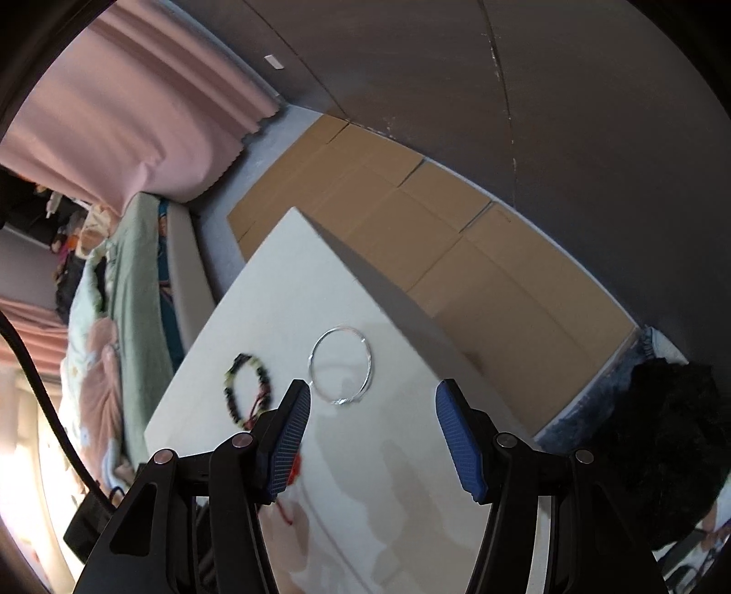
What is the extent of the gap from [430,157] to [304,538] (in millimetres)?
867

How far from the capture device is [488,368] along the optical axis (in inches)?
21.14

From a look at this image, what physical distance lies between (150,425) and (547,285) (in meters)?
0.78

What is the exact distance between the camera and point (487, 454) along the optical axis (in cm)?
7.1

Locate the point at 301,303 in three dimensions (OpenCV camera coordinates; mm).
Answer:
(-52, -9, 213)

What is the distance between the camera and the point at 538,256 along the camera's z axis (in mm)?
534

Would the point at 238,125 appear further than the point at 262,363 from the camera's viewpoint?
Yes

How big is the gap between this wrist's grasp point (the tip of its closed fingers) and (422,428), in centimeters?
4.5

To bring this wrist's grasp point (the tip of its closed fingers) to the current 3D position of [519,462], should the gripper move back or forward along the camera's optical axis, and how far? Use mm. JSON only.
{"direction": "back", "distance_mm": 66}

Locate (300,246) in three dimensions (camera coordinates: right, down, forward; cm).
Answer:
(-5.8, -5.7, 22.7)

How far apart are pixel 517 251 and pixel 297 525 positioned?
62.9 cm

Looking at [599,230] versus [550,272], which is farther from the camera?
[550,272]

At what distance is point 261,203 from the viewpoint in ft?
3.46

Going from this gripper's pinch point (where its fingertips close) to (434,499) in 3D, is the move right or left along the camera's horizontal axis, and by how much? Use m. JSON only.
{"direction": "right", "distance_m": 0.036}

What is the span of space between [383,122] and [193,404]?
0.87 meters

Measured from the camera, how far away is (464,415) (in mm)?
90

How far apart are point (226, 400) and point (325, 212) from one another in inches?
29.41

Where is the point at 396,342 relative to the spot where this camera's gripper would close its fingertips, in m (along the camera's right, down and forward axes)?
(0.015, -0.020, 0.039)

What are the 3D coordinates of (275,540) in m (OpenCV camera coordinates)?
(-0.083, 0.198, 0.178)

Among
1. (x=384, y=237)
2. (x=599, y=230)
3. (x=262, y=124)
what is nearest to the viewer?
(x=599, y=230)

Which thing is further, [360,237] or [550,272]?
[360,237]

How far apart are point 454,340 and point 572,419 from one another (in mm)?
310

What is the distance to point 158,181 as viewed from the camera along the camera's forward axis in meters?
0.98

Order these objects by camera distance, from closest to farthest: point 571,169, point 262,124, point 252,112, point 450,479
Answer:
point 450,479 < point 571,169 < point 252,112 < point 262,124

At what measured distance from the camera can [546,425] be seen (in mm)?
451

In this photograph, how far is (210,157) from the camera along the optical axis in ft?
3.55

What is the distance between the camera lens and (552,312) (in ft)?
1.63
